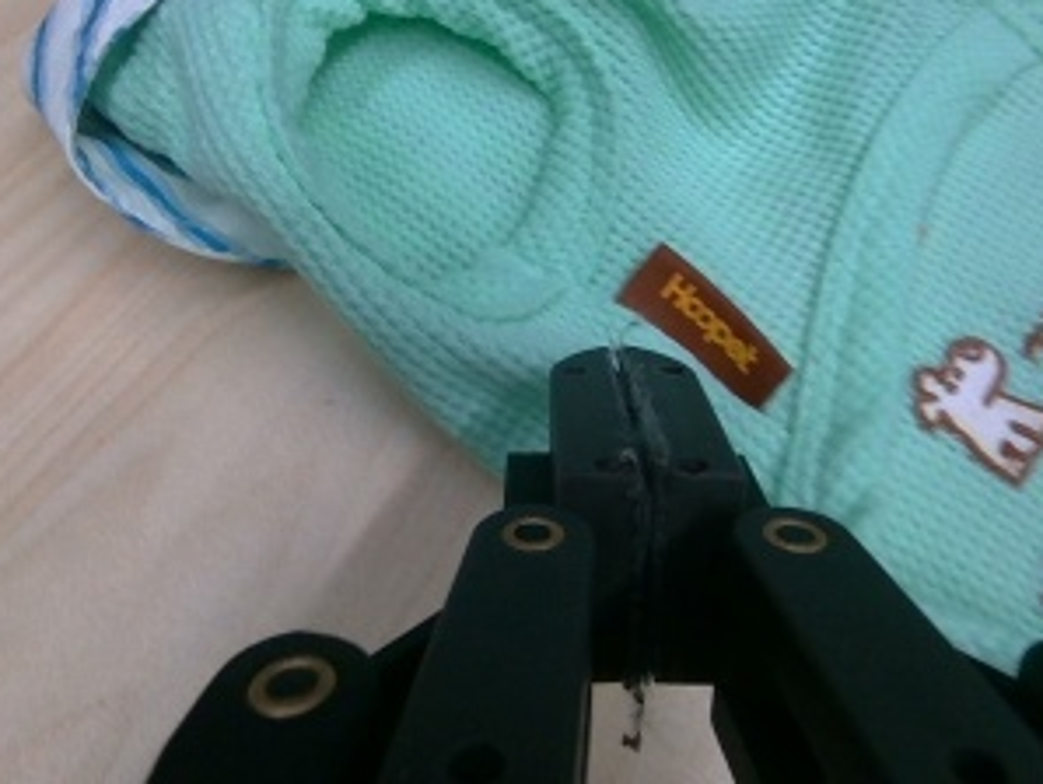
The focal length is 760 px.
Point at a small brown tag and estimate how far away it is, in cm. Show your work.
Location: (670, 292)
Endpoints: (640, 271), (780, 383)
Apparent span = √((780 − 640)² + (383 − 271)²) = 179 px
Actual span ≈ 2.7 cm
Depth = focal length × actual span / apparent span = 760 × 2.7 / 179 = 11.5 cm
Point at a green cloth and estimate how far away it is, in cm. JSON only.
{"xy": [950, 138], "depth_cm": 14.1}
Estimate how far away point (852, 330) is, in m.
0.12
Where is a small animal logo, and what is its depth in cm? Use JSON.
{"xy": [967, 407], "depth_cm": 11.7}
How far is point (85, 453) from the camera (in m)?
0.12
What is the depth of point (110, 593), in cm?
11.7
